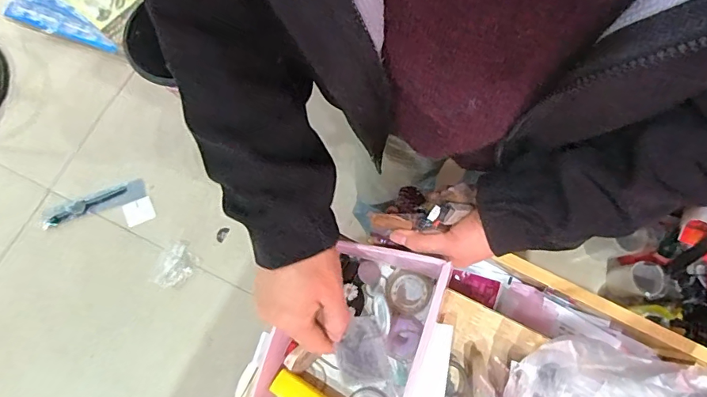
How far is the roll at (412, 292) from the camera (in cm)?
45.1
